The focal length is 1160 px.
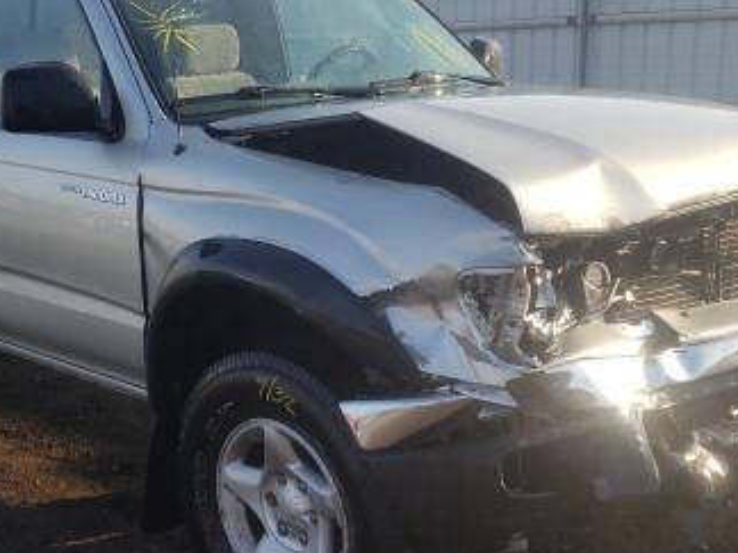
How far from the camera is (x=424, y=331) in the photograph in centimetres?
267

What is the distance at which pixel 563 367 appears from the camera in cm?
268

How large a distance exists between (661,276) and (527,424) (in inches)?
27.6

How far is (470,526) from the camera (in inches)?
105

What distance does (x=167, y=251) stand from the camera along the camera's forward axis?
3333 mm

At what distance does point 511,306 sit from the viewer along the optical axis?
272cm

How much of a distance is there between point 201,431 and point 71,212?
929 mm

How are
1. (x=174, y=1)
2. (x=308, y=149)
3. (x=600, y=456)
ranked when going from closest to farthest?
(x=600, y=456) < (x=308, y=149) < (x=174, y=1)

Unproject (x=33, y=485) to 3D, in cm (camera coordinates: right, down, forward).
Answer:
(-134, 83, 451)

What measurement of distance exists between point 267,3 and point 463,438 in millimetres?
2132

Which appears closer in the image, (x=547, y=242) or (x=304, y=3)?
(x=547, y=242)

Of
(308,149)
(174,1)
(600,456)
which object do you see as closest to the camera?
(600,456)

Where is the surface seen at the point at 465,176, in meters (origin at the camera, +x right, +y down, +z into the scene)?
(0.23, -0.24, 2.85)

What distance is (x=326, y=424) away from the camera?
2783 millimetres

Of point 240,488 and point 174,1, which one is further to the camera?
point 174,1

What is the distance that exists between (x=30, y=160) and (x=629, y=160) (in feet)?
6.44

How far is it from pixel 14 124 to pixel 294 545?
1503 millimetres

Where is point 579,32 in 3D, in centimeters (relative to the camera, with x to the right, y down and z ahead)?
(255, -297, 1458)

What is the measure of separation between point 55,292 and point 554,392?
1907mm

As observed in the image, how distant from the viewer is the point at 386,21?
4512mm

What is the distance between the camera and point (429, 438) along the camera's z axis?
2.62m

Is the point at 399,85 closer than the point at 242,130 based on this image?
No

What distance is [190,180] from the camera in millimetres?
3284
